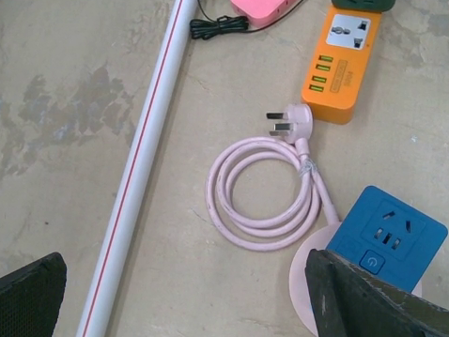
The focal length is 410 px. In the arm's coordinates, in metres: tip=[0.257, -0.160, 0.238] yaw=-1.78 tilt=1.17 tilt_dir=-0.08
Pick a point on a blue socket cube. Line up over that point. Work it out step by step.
Blue socket cube: at (386, 237)
Going straight down, the gripper lands at: (273, 294)
Error right in the image ≈ 0.088 m
Error up in the image ≈ 0.031 m
Image right, in the arm's axes = (cos(yaw), sin(yaw)) = (cos(-1.78), sin(-1.78)) = (-0.208, -0.978)
Image up, in the arm's axes = (-sin(yaw), cos(yaw)) = (0.978, -0.208)
Move = error right · image right + error up · image up = 0.088 · (-0.208, -0.978) + 0.031 · (0.978, -0.208) = (0.012, -0.093) m
New position = tip + move = (0.257, -0.160) + (0.012, -0.093) = (0.269, -0.253) m
Distance to move = √(0.012² + (-0.093)²) = 0.094 m
Lined up to begin with (within 0.02 m)? 0.094 ≥ 0.02, so no
